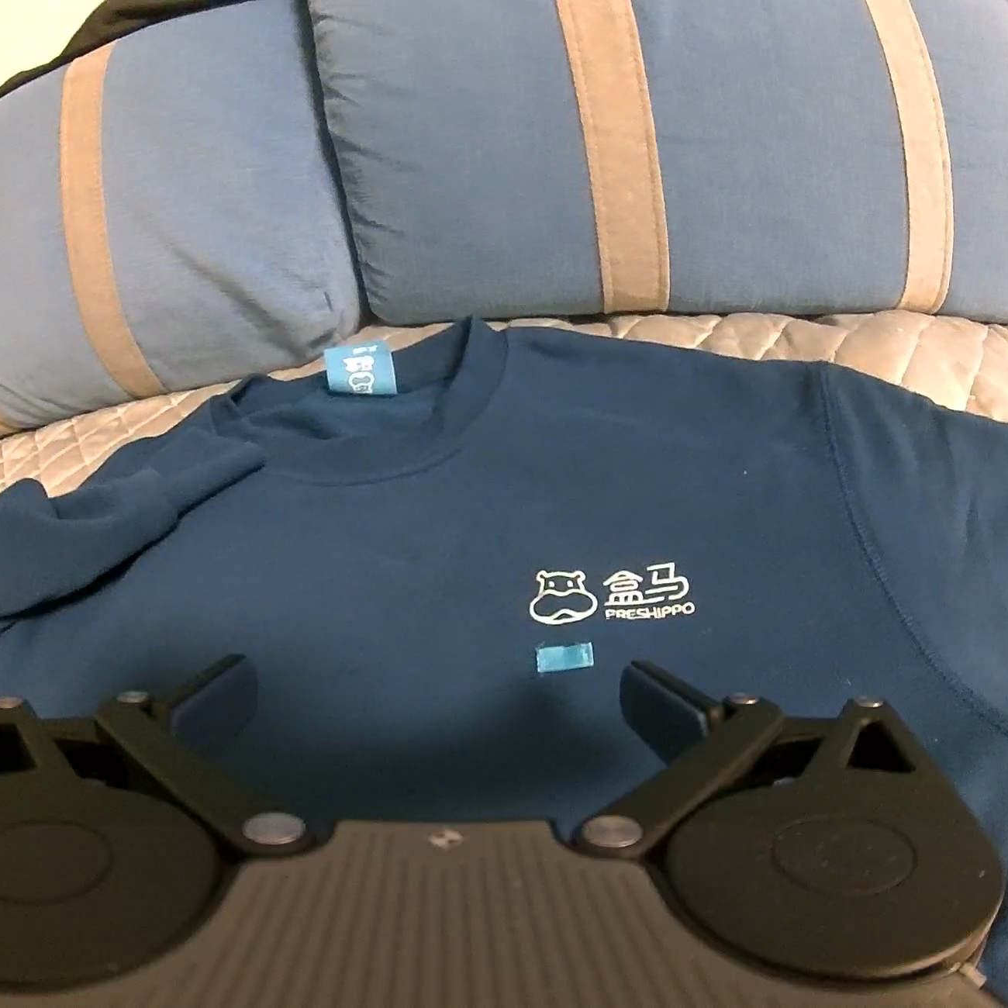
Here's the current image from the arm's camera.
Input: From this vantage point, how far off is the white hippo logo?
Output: 204 millimeters.
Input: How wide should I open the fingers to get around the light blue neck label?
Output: 38 millimeters.
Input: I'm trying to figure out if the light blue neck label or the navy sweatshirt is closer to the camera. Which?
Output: The navy sweatshirt.
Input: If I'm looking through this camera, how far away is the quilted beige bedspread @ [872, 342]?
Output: 253 millimeters.
